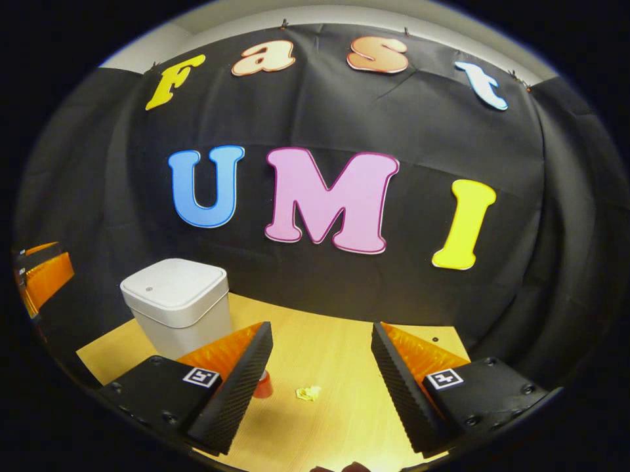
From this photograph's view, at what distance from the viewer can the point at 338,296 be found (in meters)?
0.65

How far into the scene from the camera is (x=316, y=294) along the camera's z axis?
0.67 meters

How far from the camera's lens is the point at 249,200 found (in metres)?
0.60

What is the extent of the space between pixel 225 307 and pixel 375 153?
550mm

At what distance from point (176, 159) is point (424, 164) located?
2.535ft

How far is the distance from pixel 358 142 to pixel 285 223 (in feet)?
1.06

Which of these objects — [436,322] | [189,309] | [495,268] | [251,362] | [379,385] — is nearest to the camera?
[251,362]

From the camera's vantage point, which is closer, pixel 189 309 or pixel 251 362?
pixel 251 362

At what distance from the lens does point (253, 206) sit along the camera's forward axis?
0.61m

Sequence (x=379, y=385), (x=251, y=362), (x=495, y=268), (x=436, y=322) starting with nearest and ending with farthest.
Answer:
(x=251, y=362)
(x=379, y=385)
(x=495, y=268)
(x=436, y=322)

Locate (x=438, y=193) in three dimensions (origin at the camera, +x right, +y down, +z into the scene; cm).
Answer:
(32.3, -12.8, 47.3)

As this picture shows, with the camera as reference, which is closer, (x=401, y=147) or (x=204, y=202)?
(x=401, y=147)

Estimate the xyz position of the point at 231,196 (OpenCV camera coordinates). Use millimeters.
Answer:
(-260, -139, 608)

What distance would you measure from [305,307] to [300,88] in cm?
80.8

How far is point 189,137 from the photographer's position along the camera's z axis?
0.56 m

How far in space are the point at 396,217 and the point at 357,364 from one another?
463 millimetres

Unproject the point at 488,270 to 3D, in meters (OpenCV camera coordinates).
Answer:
(0.555, 0.119, 0.494)

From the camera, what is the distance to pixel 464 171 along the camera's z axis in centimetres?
43.5

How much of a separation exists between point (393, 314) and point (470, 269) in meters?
0.31

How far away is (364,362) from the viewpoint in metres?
0.47

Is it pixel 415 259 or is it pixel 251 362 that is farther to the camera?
pixel 415 259

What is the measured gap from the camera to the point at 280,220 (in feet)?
1.96

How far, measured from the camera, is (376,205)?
520mm
